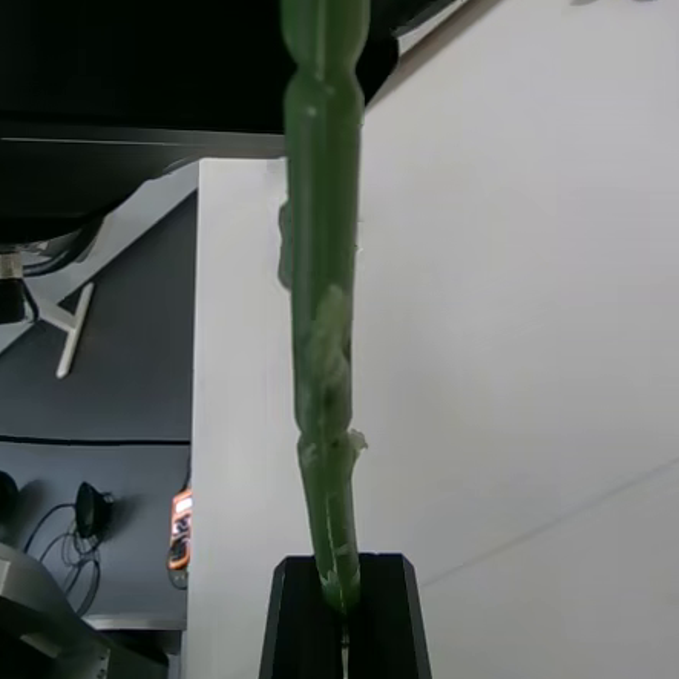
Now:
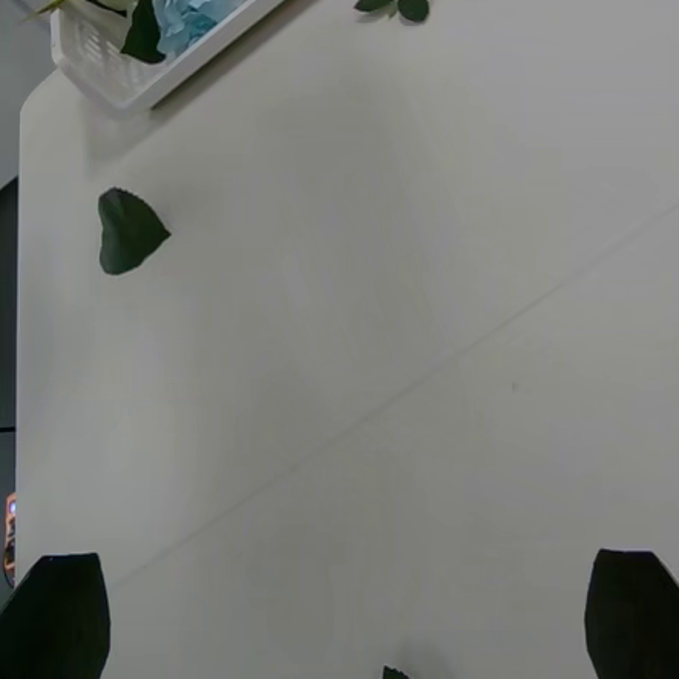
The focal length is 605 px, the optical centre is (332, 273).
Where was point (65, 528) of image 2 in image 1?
[236, 566]
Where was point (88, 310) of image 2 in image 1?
[264, 327]
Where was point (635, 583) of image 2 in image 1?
on the gripper
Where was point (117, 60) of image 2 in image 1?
hidden
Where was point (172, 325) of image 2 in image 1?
[356, 350]
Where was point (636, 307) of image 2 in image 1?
out of view
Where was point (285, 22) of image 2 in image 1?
[481, 13]
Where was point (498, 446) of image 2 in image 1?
out of view
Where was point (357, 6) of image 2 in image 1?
out of view
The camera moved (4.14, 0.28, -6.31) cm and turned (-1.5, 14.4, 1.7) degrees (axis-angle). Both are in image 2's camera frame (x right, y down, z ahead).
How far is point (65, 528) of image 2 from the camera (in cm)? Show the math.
In image 1: (236, 566)
Lens distortion: small
Corrected for the turn = (236, 566) rotated by (1.5, -14.4, -1.7) degrees = (82, 572)
Disparity in y = 572 − 528 = 44 px
Pixels from centre = 572 − 273 = 299 px
Depth = (focal length × move down − pixels from centre × move ahead) / disparity = (605 × 0.28 − 299 × (-6.31)) / 44 = (169.4 − (-1886.69)) / 44 = 2056.09 / 44 = 46.7 cm
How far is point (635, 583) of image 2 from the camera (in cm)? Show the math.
In image 1: it moves with the camera, so can't triangulate
Depth by eye ≈ 9.0 cm
